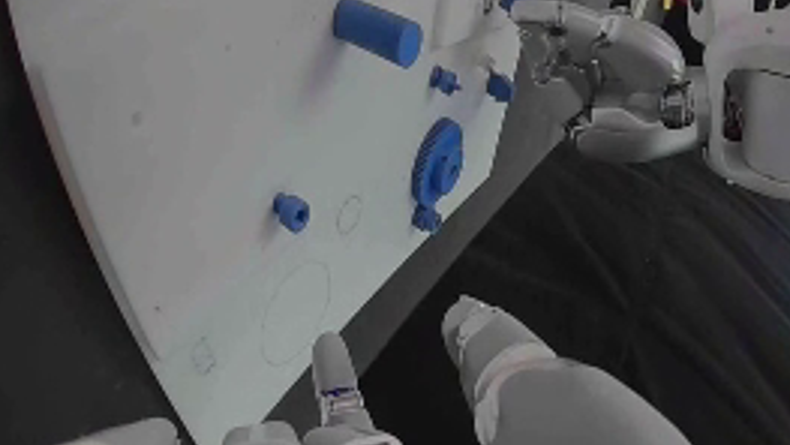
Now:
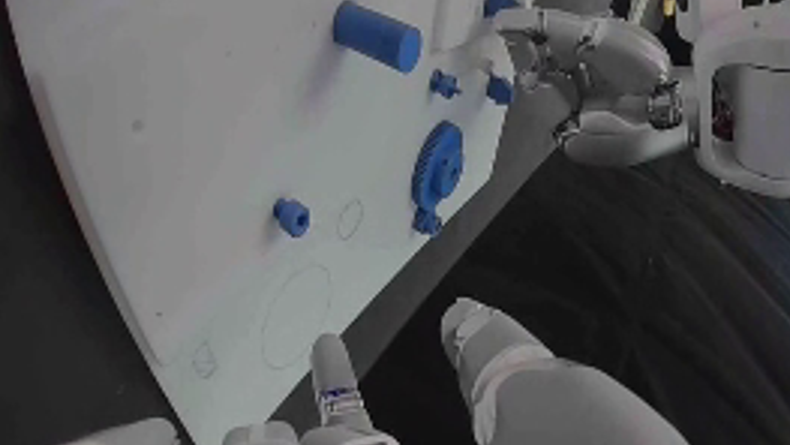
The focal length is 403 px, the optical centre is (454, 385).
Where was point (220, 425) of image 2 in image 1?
[220, 423]
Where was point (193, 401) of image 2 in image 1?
[192, 397]
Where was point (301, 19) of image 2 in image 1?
[302, 13]
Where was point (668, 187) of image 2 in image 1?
[668, 188]
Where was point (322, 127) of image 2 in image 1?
[322, 122]
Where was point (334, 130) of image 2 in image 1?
[334, 125]
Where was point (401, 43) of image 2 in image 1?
[400, 38]
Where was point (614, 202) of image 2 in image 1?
[613, 201]
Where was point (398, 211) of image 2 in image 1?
[398, 208]
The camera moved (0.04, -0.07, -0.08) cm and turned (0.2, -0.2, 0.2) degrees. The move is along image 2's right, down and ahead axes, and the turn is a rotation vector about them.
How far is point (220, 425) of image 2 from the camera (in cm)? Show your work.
Same point in image 1: (220, 423)
Lens distortion: too large to triangulate
Depth ≈ 21.6 cm
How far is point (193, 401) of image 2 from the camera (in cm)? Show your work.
Same point in image 1: (192, 397)
Lens distortion: too large to triangulate
Depth ≈ 18.8 cm
